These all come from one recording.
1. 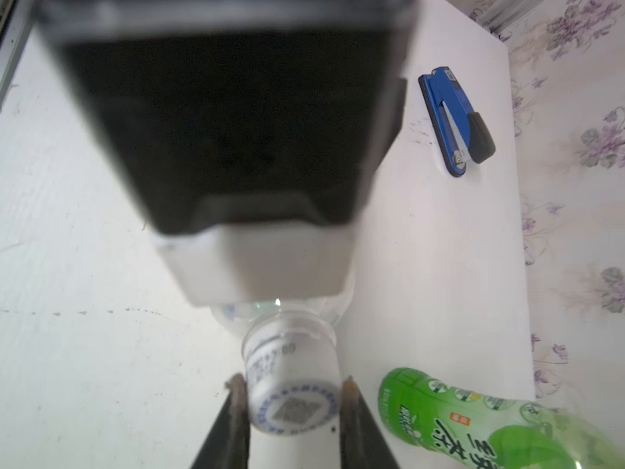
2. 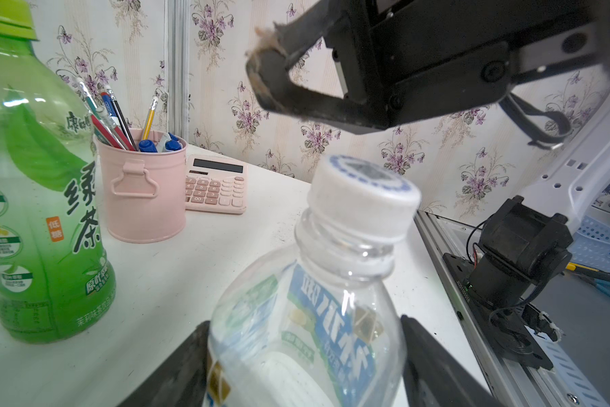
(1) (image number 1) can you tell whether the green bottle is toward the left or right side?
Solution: right
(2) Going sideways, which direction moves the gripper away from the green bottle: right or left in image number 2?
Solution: right
